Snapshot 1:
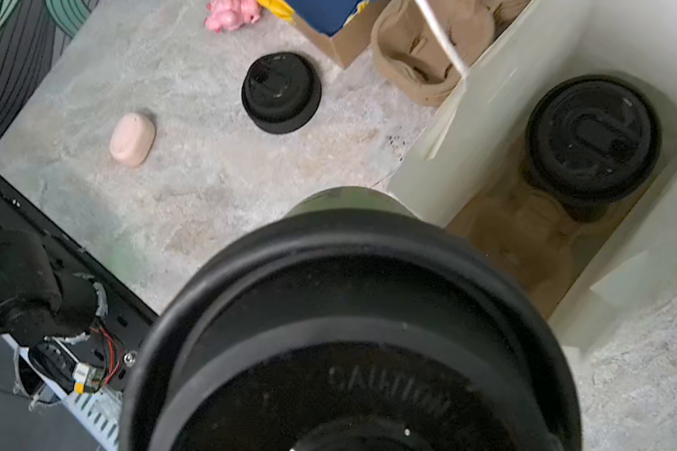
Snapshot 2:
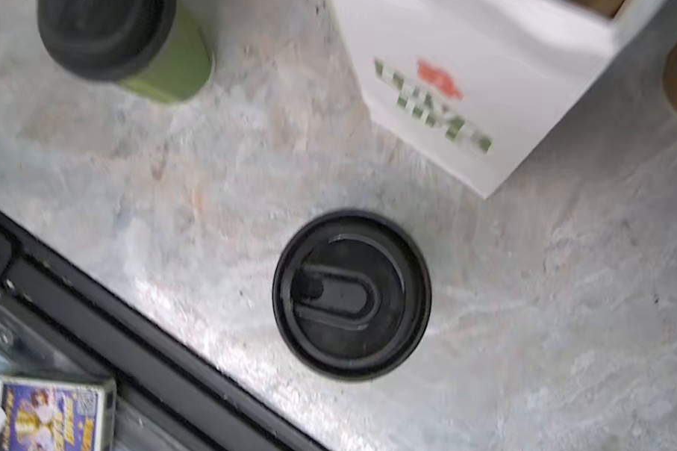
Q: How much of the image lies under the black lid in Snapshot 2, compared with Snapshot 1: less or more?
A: less
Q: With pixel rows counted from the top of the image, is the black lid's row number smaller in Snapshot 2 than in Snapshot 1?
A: no
